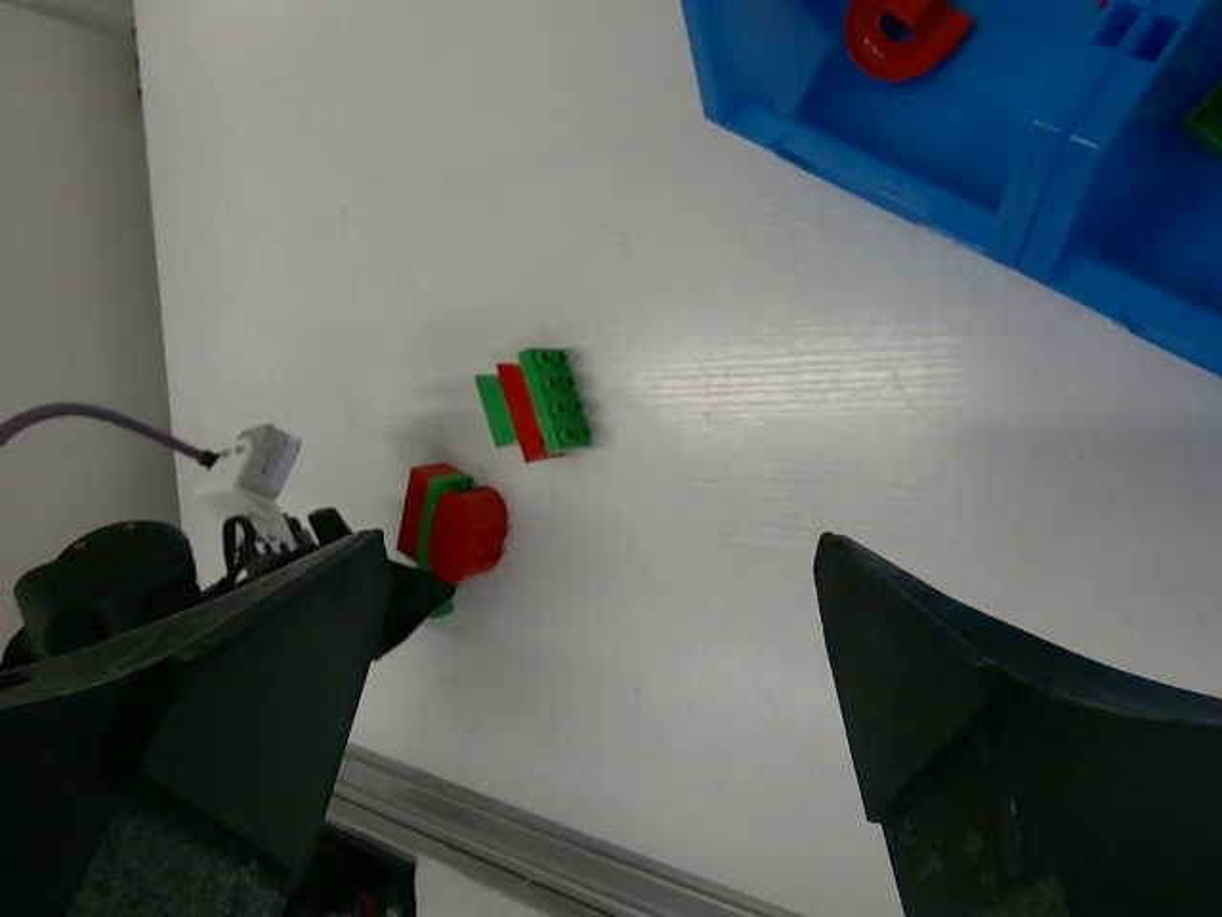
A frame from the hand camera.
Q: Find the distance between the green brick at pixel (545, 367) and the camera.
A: The green brick at pixel (545, 367) sits about 0.445 m away.
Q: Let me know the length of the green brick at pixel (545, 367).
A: I'd guess 0.061 m.
